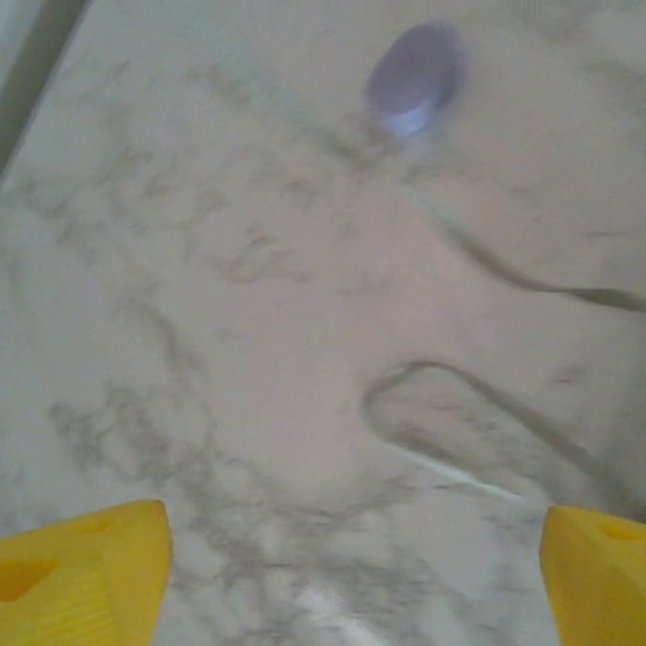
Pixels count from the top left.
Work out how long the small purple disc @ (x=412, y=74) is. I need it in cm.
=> approx. 6.2 cm
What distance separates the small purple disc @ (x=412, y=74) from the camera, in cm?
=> approx. 28.5 cm
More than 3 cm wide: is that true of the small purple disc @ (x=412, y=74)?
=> yes
